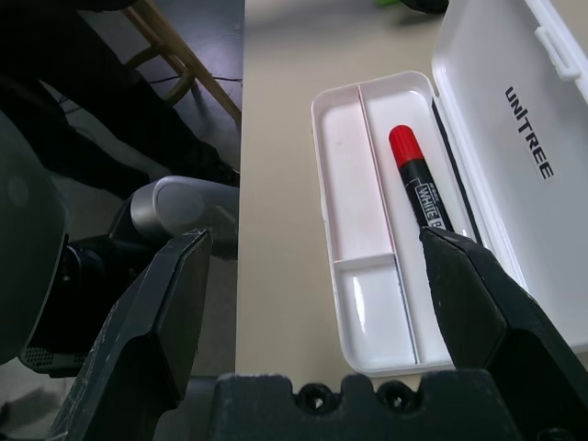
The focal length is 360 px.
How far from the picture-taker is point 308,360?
208 millimetres

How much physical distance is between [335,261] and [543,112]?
129mm

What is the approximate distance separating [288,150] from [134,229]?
239 millimetres

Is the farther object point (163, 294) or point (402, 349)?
point (402, 349)

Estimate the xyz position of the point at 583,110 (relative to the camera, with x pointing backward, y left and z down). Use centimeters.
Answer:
(-13.4, -11.1, -4.1)

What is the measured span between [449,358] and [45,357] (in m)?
0.342

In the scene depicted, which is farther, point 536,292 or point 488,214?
point 488,214

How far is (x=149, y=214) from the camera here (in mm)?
419

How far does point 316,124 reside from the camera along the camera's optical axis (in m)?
0.277

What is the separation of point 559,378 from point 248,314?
0.183 m

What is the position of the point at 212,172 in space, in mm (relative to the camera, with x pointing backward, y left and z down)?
(-1200, 252, -156)

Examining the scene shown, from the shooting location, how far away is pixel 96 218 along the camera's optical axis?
1.419 metres

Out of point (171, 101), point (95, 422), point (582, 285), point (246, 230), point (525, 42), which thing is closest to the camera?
point (95, 422)

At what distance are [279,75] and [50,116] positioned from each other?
35.01 inches

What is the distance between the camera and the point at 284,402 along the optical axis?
5.8 centimetres

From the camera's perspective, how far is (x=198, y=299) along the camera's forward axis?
0.106m

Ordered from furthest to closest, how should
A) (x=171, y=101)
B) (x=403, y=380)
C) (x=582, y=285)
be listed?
1. (x=171, y=101)
2. (x=403, y=380)
3. (x=582, y=285)

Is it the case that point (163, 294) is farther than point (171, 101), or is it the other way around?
point (171, 101)

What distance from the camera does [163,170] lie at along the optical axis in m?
1.326

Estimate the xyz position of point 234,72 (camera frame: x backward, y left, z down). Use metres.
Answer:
(-1.510, 0.226, -0.617)

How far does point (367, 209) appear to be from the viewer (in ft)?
0.777

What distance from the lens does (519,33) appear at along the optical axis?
0.548 ft

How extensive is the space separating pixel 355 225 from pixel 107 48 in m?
0.912
